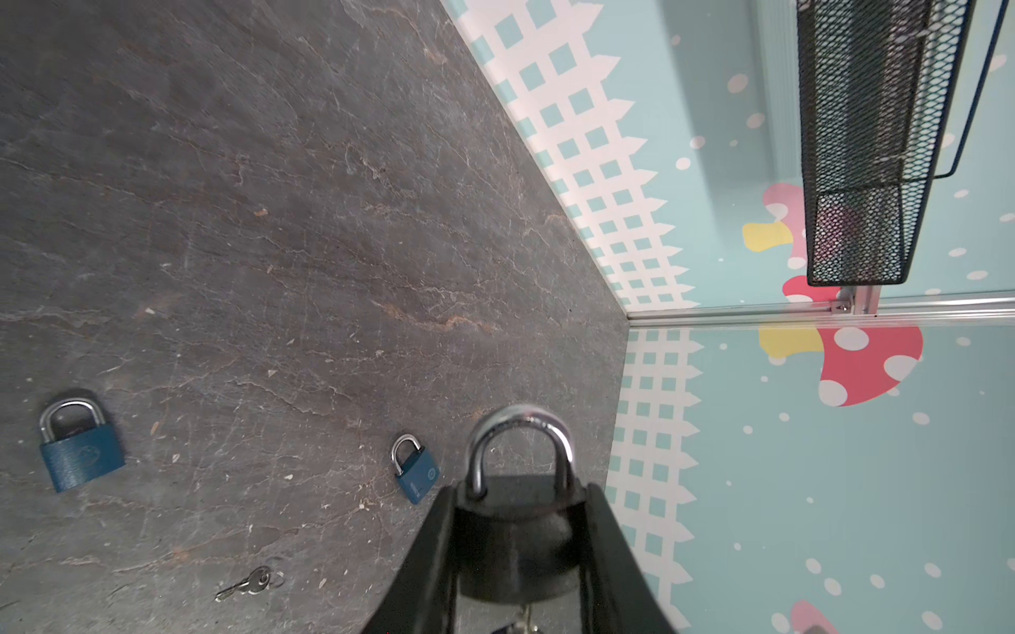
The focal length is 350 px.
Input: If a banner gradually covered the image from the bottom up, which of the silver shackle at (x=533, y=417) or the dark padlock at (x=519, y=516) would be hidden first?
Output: The dark padlock
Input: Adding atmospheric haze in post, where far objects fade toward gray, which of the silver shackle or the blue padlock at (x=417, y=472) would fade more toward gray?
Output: The blue padlock
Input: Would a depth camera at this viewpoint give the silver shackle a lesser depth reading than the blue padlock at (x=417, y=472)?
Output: Yes
